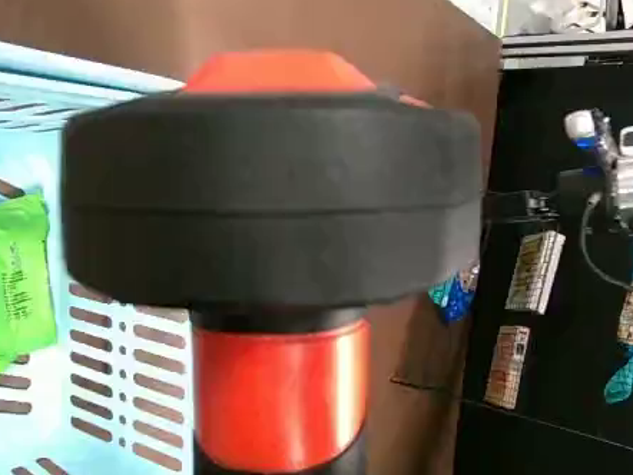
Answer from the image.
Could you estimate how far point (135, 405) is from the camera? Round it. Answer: 42 centimetres
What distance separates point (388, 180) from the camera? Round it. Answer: 8 centimetres
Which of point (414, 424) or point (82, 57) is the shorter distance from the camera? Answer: Point (82, 57)
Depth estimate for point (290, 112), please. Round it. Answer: 7 centimetres
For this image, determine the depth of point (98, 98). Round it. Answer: 29 centimetres
